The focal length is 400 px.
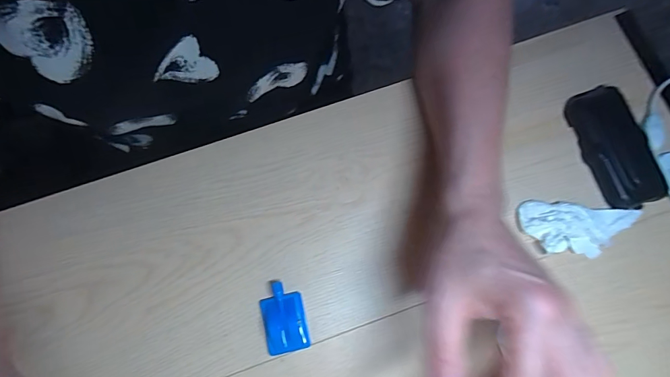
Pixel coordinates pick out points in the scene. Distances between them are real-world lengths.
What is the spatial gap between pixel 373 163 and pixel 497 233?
0.444 ft

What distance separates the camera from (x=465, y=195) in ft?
0.876

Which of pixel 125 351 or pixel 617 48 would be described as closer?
pixel 125 351

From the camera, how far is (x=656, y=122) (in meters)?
0.358

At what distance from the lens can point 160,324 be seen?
334mm

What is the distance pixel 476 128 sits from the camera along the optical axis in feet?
0.963

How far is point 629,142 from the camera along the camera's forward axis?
34.6cm

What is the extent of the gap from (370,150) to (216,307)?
0.623ft

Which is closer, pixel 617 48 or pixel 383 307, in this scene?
pixel 383 307

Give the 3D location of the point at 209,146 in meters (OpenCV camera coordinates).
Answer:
(-0.115, -0.038, 0.364)

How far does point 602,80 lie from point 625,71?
0.083 feet

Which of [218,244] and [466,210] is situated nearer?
[466,210]

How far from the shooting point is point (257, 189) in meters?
0.357

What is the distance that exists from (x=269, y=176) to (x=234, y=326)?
0.431 feet

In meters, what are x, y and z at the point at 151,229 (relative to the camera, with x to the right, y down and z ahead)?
(-0.162, 0.036, 0.351)

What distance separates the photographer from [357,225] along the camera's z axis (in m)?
0.348

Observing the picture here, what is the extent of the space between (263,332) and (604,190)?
32.0 cm

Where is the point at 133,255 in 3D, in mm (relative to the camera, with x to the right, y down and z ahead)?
(-175, 58, 346)

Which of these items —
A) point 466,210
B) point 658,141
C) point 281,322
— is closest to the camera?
point 466,210

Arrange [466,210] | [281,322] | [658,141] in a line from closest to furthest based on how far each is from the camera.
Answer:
1. [466,210]
2. [281,322]
3. [658,141]

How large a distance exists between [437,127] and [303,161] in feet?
0.397

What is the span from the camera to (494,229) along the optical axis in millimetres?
252

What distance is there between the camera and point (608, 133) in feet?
1.125
